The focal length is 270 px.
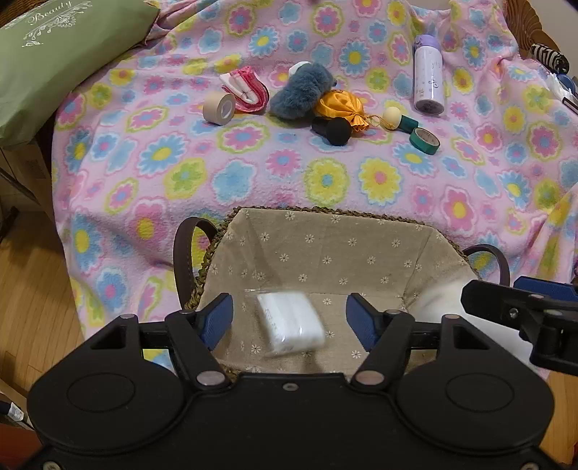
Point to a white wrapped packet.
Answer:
(291, 325)

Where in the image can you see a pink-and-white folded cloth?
[246,89]

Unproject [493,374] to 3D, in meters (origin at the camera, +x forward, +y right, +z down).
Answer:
(0.049, 0.053, 0.037)

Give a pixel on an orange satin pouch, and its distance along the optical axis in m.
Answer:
(340, 105), 0.346 m

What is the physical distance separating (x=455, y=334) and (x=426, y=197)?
24.8cm

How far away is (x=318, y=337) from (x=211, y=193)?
18.3 centimetres

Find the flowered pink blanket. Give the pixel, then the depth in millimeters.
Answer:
(253, 174), 289 millimeters

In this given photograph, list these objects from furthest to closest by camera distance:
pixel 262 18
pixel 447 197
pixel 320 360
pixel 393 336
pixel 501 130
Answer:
pixel 262 18, pixel 501 130, pixel 447 197, pixel 320 360, pixel 393 336

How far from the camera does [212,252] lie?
205mm

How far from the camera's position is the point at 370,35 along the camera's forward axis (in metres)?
0.421

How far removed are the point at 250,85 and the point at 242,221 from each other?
227 millimetres

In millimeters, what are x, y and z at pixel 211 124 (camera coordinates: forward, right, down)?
(350, -115, -158)

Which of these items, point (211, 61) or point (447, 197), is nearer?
point (447, 197)

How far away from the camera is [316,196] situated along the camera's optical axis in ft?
0.928

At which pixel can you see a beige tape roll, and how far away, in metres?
(219, 107), 0.328 metres

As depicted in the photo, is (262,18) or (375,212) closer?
(375,212)

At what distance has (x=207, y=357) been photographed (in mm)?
69

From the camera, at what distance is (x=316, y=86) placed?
32.7cm

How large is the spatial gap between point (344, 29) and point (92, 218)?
0.553m

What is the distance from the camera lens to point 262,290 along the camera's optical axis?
287 mm

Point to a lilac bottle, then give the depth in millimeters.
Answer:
(428, 78), 414 millimeters

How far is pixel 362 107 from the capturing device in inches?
14.13

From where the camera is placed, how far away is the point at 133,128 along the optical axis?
0.330m
